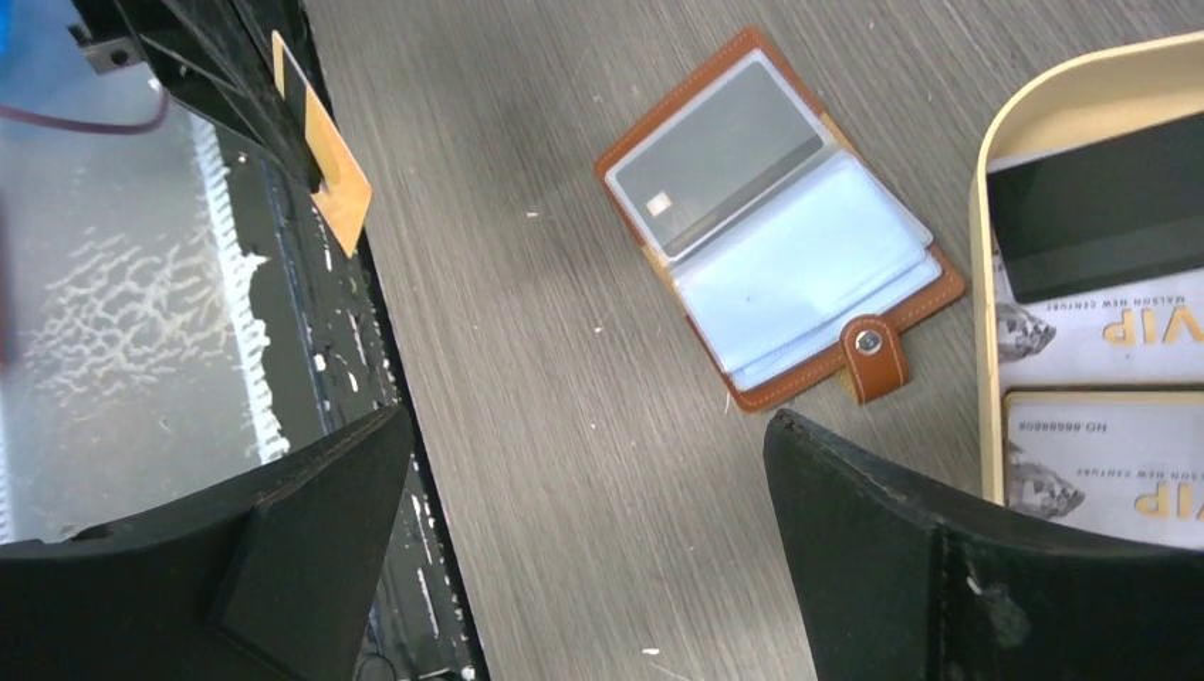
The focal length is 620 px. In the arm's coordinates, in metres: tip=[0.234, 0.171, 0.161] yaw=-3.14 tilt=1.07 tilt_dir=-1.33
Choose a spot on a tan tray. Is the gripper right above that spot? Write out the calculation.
Tan tray: at (1118, 91)
Going straight down, the gripper lands at: (716, 430)
Error right in the picture ≈ 0.153 m
Error up in the picture ≈ 0.116 m
Picture right, in the arm's axes = (cos(yaw), sin(yaw)) = (cos(-3.14), sin(-3.14)) = (-1.000, -0.002)
Picture up, in the arm's axes = (-sin(yaw), cos(yaw)) = (0.002, -1.000)
Move = error right × picture right + error up × picture up = 0.153 × (-1.000, -0.002) + 0.116 × (0.002, -1.000) = (-0.153, -0.116) m
Goal = tip + move = (0.234, 0.171) + (-0.153, -0.116) = (0.081, 0.055) m
Length of the move = √((-0.153)² + (-0.116)²) = 0.192 m
Lined up (within 0.02 m)? 0.192 ≥ 0.02, so no
